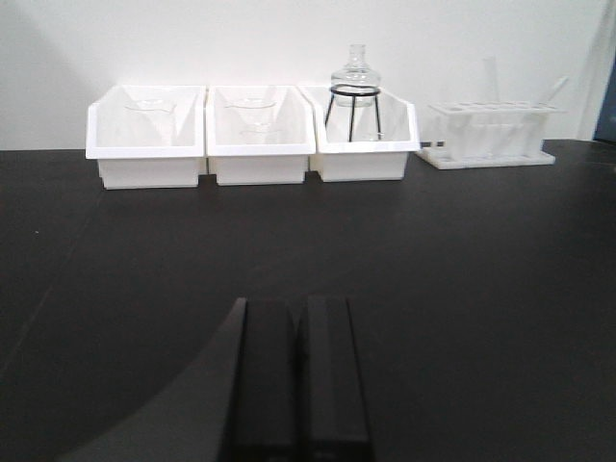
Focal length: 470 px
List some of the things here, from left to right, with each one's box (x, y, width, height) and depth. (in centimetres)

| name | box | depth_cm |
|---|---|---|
| white plastic bin | [86, 86, 121, 103] | 76.7 |
| white plastic bin | [206, 86, 110, 99] | 78.9 |
| white plastic bin | [300, 86, 120, 96] | 70.7 |
| black metal ring stand | [324, 84, 58, 58] | 71.9 |
| clear glass flask | [331, 44, 50, 63] | 71.7 |
| white plastic bin | [418, 102, 142, 67] | 81.9 |

